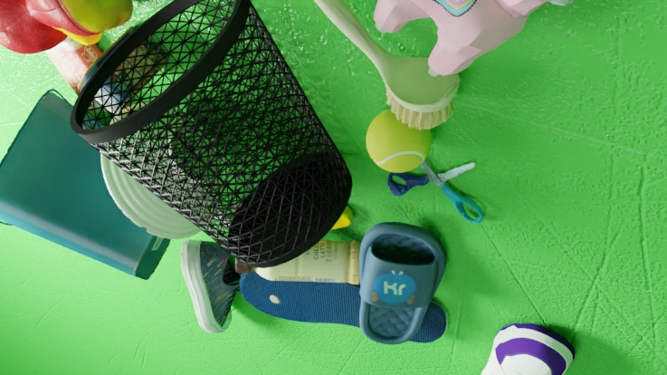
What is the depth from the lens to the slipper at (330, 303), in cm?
113.6
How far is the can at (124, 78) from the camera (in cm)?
98.6
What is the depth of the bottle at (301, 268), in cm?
106.4
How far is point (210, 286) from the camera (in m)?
1.29
